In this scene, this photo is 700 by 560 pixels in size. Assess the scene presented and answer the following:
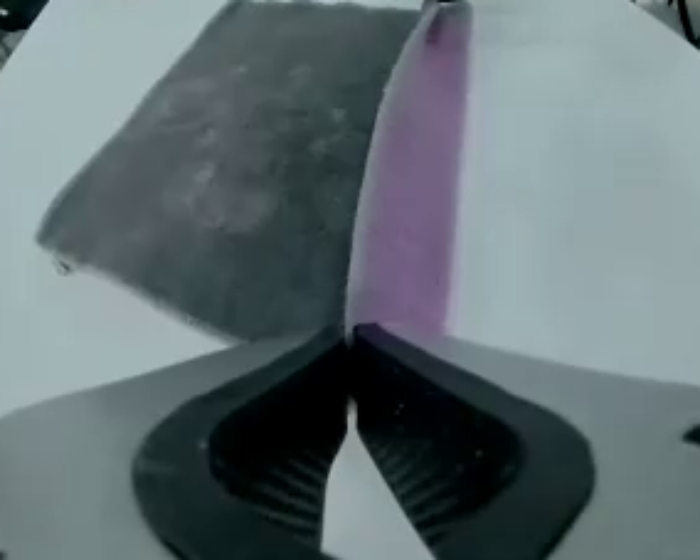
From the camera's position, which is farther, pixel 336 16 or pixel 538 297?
pixel 336 16

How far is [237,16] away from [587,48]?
0.901 ft

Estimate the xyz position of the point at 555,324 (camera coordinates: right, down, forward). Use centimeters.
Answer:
(8.1, 2.2, 14.6)

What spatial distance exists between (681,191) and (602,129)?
0.054m

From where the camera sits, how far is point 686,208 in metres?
0.152

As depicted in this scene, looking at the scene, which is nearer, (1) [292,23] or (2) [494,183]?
(2) [494,183]

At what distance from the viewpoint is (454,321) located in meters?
0.152

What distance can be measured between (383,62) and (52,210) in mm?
225

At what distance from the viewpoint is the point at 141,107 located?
214 millimetres

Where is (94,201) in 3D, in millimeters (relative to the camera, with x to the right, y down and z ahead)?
(-147, -36, 188)

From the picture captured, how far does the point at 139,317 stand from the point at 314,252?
8.6 centimetres

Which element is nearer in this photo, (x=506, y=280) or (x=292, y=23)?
(x=506, y=280)

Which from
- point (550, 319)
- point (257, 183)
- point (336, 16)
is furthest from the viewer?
point (336, 16)

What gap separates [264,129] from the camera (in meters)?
0.190

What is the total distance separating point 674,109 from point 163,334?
303mm

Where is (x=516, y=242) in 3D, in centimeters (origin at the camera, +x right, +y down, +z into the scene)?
(7.3, -1.3, 16.0)

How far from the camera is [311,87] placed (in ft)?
0.650

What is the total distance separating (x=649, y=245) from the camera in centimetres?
15.0

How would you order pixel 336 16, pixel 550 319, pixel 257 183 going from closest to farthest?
1. pixel 550 319
2. pixel 257 183
3. pixel 336 16

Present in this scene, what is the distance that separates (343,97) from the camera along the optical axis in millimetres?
193

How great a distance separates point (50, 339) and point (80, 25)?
1.139ft

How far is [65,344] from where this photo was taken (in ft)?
0.528

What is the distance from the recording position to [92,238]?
17.9cm
